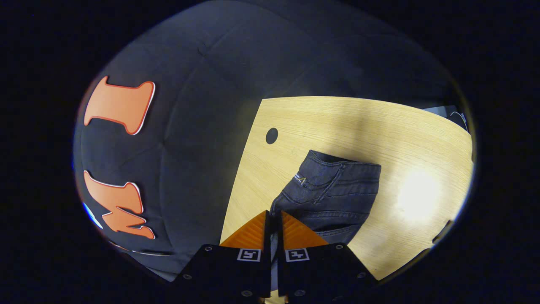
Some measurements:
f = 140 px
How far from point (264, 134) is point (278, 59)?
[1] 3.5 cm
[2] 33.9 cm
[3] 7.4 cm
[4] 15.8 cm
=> 2
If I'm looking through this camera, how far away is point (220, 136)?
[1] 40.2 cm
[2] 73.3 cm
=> 1
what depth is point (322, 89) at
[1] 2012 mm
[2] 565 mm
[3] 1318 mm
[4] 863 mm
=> 2
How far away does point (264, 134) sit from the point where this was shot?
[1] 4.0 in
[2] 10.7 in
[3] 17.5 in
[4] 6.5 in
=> 3
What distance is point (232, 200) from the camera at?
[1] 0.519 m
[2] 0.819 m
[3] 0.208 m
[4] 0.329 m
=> 1
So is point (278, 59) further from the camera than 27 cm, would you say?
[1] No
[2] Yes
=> 2
